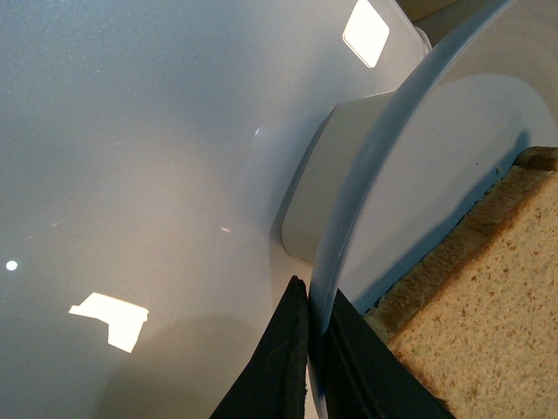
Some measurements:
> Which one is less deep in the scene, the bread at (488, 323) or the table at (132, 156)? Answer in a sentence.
That would be the bread.
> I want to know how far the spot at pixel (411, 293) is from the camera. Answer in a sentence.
I'd estimate 12.4 cm.
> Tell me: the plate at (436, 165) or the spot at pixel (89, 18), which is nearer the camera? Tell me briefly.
Looks like the plate at (436, 165).
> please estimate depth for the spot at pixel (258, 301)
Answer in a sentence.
It's roughly 45.1 cm from the lens.
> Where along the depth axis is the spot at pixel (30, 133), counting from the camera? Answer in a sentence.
I'd estimate 30.9 cm.
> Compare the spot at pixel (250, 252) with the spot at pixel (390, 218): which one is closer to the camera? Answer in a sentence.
I'd say the spot at pixel (390, 218).
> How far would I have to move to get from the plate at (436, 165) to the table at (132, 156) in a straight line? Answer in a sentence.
That's roughly 31.6 cm.
